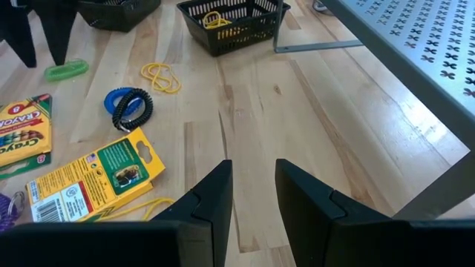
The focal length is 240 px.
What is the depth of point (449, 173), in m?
0.125
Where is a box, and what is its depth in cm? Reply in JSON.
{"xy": [78, 193], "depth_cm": 21.9}
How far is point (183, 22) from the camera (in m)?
0.469
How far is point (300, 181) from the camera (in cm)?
8.2
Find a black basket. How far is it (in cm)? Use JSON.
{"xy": [233, 38], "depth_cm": 37.4}
